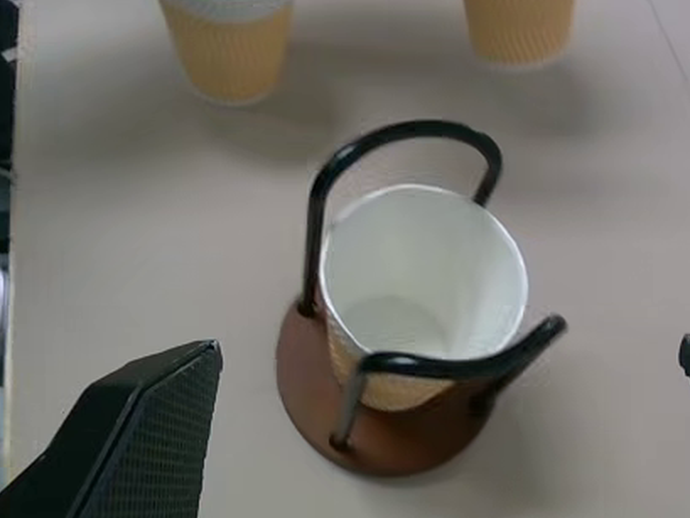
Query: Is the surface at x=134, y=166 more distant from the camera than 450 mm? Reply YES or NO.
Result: NO
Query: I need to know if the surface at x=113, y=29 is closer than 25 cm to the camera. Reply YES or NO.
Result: NO
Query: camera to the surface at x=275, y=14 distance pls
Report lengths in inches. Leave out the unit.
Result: 12.6
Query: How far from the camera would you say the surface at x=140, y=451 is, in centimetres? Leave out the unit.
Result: 7.4
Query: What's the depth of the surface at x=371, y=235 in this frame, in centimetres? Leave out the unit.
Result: 26.5
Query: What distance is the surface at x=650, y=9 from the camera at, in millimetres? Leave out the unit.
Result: 451
